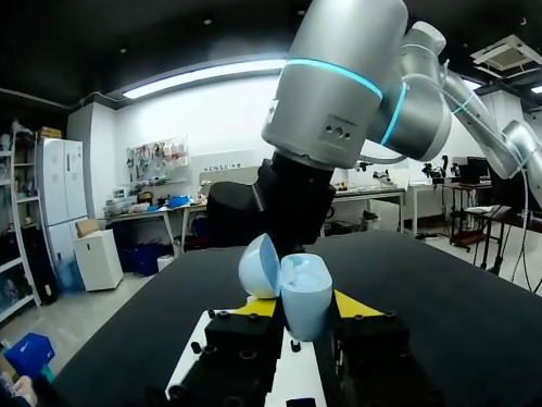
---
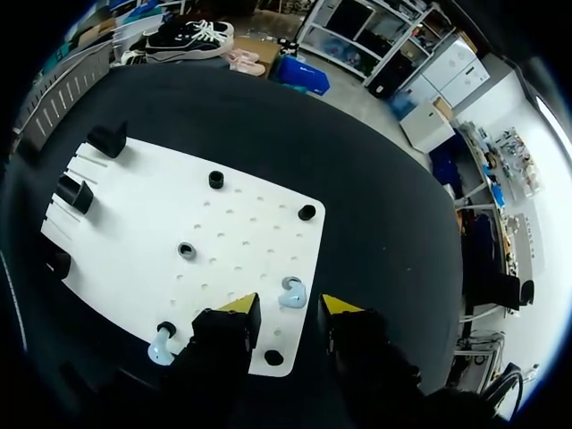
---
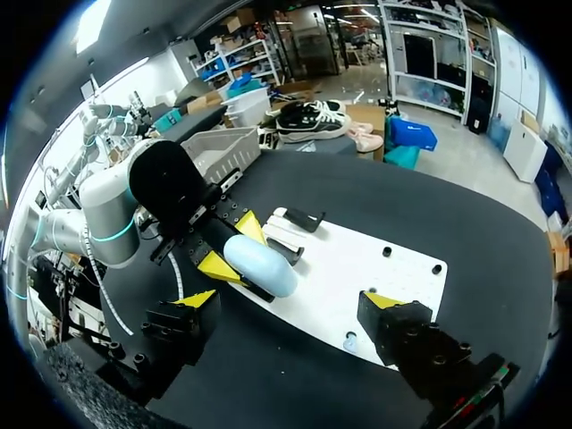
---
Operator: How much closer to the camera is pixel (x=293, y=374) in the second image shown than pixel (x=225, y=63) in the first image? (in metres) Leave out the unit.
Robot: 2.39
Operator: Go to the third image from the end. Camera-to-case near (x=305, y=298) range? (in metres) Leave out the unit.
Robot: 0.10
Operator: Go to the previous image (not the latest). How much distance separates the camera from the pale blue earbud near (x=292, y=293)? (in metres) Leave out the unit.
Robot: 0.11
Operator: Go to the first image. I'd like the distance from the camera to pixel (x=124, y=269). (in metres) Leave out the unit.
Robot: 2.55
